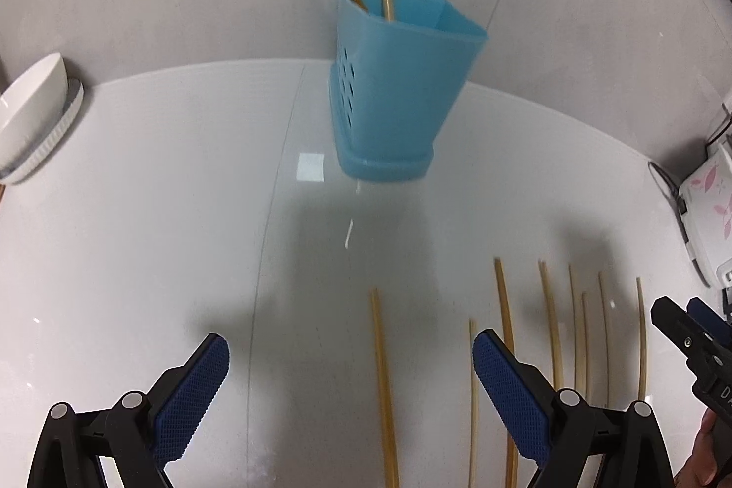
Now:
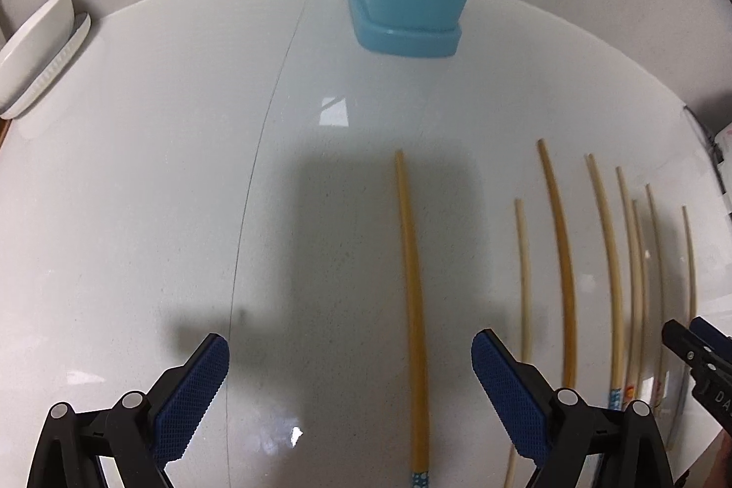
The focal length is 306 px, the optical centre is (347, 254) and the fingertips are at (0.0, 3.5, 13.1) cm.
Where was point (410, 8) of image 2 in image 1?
[387, 141]
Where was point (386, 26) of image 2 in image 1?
[364, 157]
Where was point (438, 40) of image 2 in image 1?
[411, 167]
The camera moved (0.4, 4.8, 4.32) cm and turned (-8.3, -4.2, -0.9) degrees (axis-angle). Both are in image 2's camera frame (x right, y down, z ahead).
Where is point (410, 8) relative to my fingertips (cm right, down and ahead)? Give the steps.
Match in image 1: (387, 141)
Lens distortion: too large to triangulate
Estimated depth ~ 14.0 cm
Right of the camera ~ 3.8 cm
Down from the camera ~ -15.2 cm
From the fingertips = (right, down, depth) - fingertips = (3.8, -15.2, 14.0) - (0.0, 3.5, 13.1) = (3.8, -18.7, 0.9) cm
If I closed now, would that point be between the fingertips? no
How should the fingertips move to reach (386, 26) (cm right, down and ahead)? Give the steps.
Match in image 1: (364, 157)
Lens distortion: too large to triangulate
Estimated depth ~ 15.9 cm
Right of the camera ~ 2.5 cm
Down from the camera ~ -15.0 cm
From the fingertips = (right, down, depth) - fingertips = (2.5, -15.0, 15.9) - (0.0, 3.5, 13.1) = (2.5, -18.5, 2.8) cm
If I closed now, would that point be between the fingertips? no
